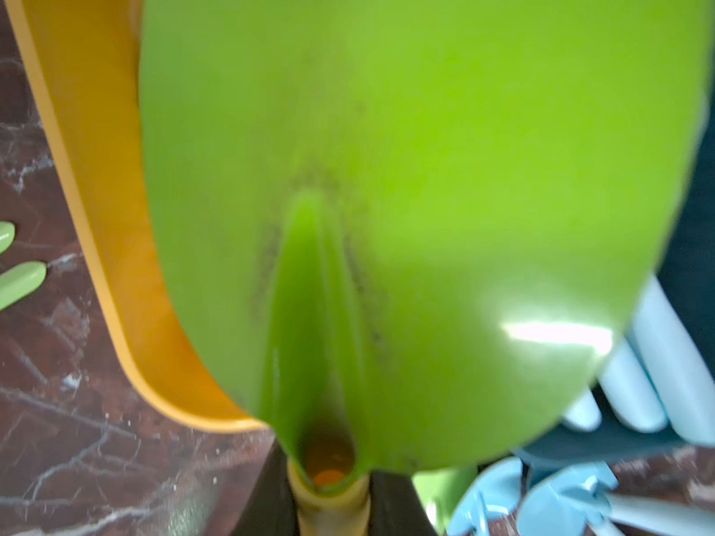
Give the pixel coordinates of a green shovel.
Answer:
(419, 186)

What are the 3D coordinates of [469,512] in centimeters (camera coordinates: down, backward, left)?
(19.2, -26.1, -9.3)

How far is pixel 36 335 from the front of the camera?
0.184m

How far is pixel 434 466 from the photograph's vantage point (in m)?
0.086

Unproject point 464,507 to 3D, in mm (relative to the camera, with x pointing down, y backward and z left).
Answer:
(185, -256, -87)

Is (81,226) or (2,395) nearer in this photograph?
(81,226)

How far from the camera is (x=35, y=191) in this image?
0.167 m

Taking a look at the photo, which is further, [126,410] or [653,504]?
[653,504]

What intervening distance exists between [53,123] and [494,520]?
403 millimetres

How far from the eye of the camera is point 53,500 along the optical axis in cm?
21.3

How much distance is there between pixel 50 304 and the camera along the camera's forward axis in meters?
0.182

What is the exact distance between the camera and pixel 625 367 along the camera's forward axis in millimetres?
198

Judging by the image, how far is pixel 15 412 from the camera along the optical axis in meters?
0.193

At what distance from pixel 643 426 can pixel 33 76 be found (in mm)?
349

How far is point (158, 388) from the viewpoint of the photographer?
137 millimetres

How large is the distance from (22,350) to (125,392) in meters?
0.069

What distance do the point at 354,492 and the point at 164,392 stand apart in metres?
0.119

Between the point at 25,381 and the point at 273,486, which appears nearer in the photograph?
the point at 273,486
